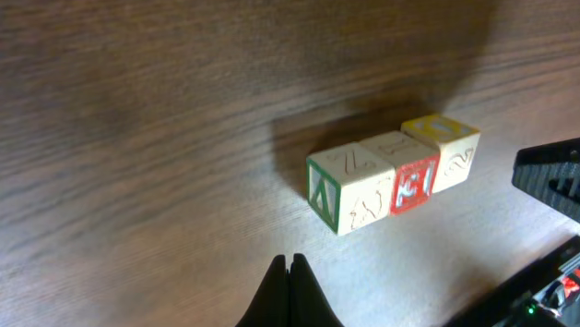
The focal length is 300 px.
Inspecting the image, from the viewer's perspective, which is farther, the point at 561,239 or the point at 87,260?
the point at 561,239

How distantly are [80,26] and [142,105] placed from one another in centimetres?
2.9

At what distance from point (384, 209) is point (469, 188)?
0.466 ft

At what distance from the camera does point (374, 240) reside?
216 mm

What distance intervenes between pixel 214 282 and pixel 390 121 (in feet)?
0.431

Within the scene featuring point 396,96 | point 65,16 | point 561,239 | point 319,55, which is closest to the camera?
point 65,16

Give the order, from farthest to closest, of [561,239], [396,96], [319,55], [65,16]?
[561,239] > [396,96] > [319,55] > [65,16]

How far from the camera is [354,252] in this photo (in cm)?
21.1

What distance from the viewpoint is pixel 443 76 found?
0.562ft

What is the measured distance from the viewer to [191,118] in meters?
0.117

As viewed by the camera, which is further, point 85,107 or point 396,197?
point 396,197

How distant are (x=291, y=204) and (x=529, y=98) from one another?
206 millimetres

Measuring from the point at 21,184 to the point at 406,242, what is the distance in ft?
0.773

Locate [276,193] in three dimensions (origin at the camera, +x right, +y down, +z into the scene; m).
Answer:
(-0.007, 0.015, 0.153)

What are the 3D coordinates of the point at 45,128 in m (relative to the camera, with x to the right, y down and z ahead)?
(-0.080, -0.011, 0.097)

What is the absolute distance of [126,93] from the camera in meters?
0.103

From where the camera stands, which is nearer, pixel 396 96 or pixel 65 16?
pixel 65 16

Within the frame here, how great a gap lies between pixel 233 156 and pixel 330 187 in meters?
0.046

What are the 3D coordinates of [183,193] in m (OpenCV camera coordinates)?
(-0.046, 0.013, 0.130)

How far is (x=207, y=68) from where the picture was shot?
0.112m

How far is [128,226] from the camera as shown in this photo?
125mm

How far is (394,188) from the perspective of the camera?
0.475 ft

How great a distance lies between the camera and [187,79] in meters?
0.110
